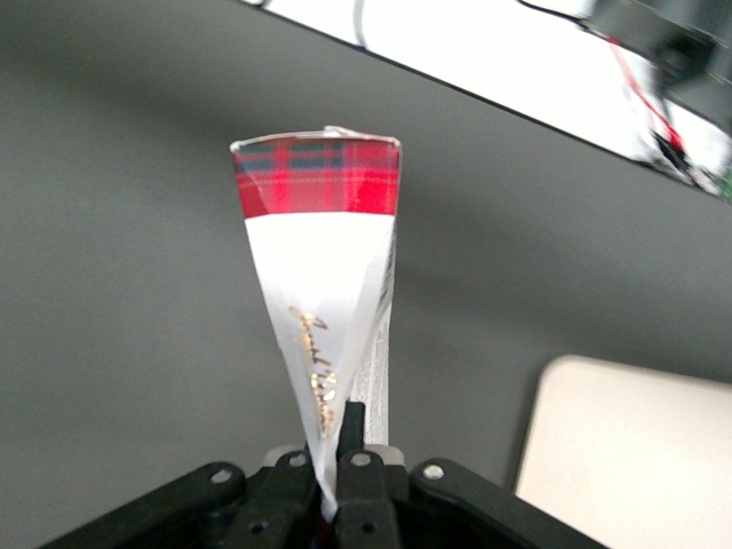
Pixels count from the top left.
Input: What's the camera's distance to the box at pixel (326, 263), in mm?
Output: 115mm.
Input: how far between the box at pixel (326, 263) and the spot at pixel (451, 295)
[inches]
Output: 14in.
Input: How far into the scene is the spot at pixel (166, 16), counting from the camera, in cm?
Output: 40cm.
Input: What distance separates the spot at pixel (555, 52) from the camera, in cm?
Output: 46cm.
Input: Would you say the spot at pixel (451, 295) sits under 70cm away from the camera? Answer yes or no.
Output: Yes.
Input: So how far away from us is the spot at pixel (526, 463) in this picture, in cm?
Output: 47cm.
